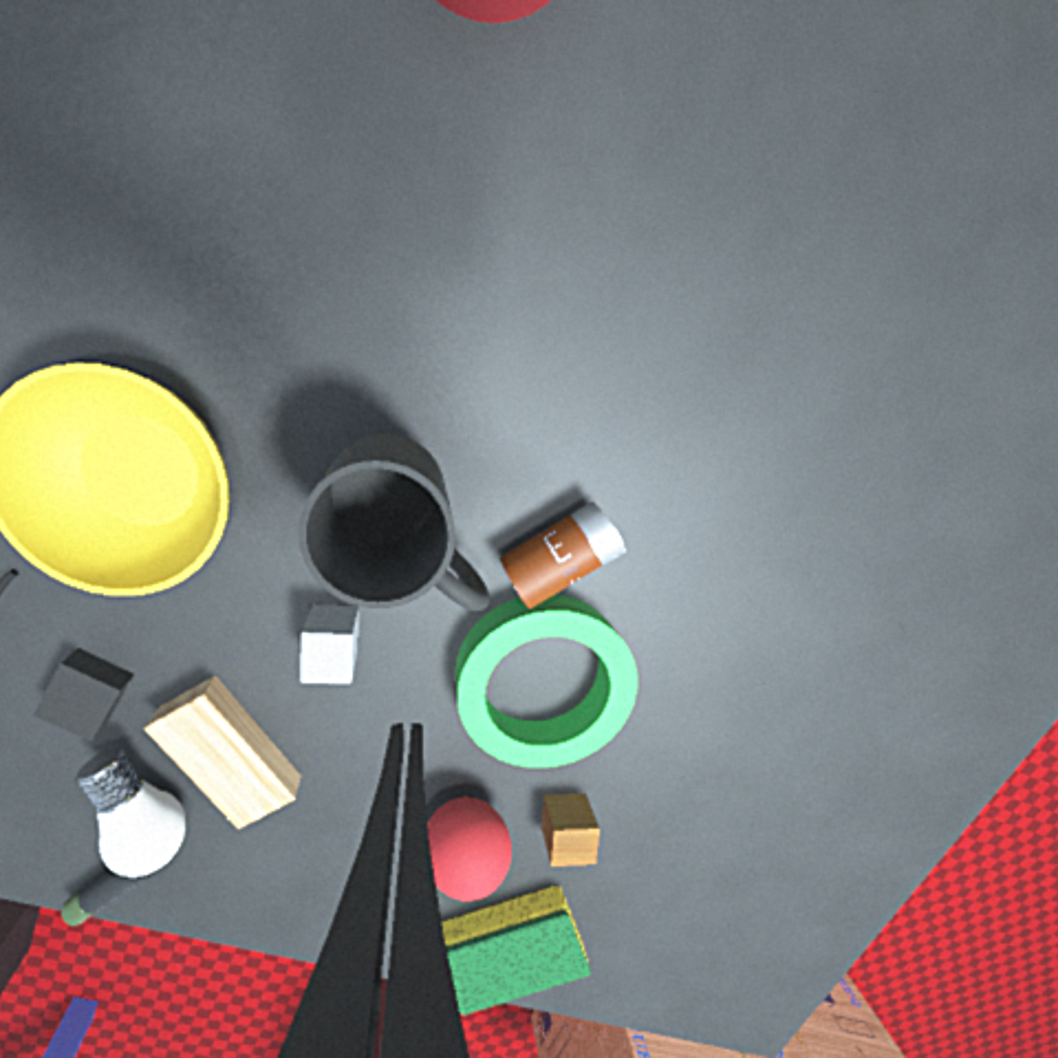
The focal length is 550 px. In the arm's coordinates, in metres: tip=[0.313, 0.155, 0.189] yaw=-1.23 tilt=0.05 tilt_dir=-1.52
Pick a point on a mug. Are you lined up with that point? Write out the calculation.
Mug: at (386, 527)
Going straight down, the gripper lands at: (411, 514)
Offset right in the picture ~ -0.014 m
Offset up in the picture ~ -0.008 m
Picture right, in the arm's axes = (cos(yaw), sin(yaw)) = (cos(-1.23), sin(-1.23)) = (0.334, -0.942)
Picture up, in the arm's axes = (-sin(yaw), cos(yaw)) = (0.942, 0.334)
Move = offset right * picture right + offset up * picture up = -0.014 * (0.334, -0.942) + (-0.008) * (0.942, 0.334) = (-0.012, 0.011) m
New position = tip + move = (0.313, 0.155) + (-0.012, 0.011) = (0.301, 0.166) m
Length of the move = sqrt((-0.012)**2 + 0.011**2) = 0.016 m
Lined up (within 0.02 m)? 0.016 < 0.02, so yes
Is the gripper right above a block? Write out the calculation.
Block: at (329, 644)
Going straight down, the gripper lands at: (411, 514)
Offset right in the picture ~ -0.046 m
Offset up in the picture ~ -0.062 m
Picture right, in the arm's axes = (cos(yaw), sin(yaw)) = (cos(-1.23), sin(-1.23)) = (0.334, -0.942)
Picture up, in the arm's axes = (-sin(yaw), cos(yaw)) = (0.942, 0.334)
Move = offset right * picture right + offset up * picture up = -0.046 * (0.334, -0.942) + (-0.062) * (0.942, 0.334) = (-0.074, 0.023) m
New position = tip + move = (0.313, 0.155) + (-0.074, 0.023) = (0.239, 0.178) m
Length of the move = sqrt((-0.074)**2 + 0.023**2) = 0.077 m
Lined up (within 0.02 m)? 0.077 >= 0.02, so no
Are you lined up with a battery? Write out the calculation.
Battery: at (563, 554)
Going straight down, the gripper lands at: (411, 514)
Offset right in the picture ~ 0.080 m
Offset up in the picture ~ -0.018 m
Picture right, in the arm's axes = (cos(yaw), sin(yaw)) = (cos(-1.23), sin(-1.23)) = (0.334, -0.942)
Picture up, in the arm's axes = (-sin(yaw), cos(yaw)) = (0.942, 0.334)
Move = offset right * picture right + offset up * picture up = 0.080 * (0.334, -0.942) + (-0.018) * (0.942, 0.334) = (0.010, -0.081) m
New position = tip + move = (0.313, 0.155) + (0.010, -0.081) = (0.323, 0.074) m
Length of the move = sqrt(0.010**2 + (-0.081)**2) = 0.082 m
Lined up (within 0.02 m)? 0.082 >= 0.02, so no
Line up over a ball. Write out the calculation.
Ball: at (468, 847)
Going straight down, the gripper lands at: (411, 514)
Offset right in the picture ~ 0.026 m
Offset up in the picture ~ -0.195 m
Picture right, in the arm's axes = (cos(yaw), sin(yaw)) = (cos(-1.23), sin(-1.23)) = (0.334, -0.942)
Picture up, in the arm's axes = (-sin(yaw), cos(yaw)) = (0.942, 0.334)
Move = offset right * picture right + offset up * picture up = 0.026 * (0.334, -0.942) + (-0.195) * (0.942, 0.334) = (-0.175, -0.090) m
New position = tip + move = (0.313, 0.155) + (-0.175, -0.090) = (0.138, 0.065) m
Length of the move = sqrt((-0.175)**2 + (-0.090)**2) = 0.197 m
Already lined up (within 0.02 m)? 0.197 >= 0.02, so no
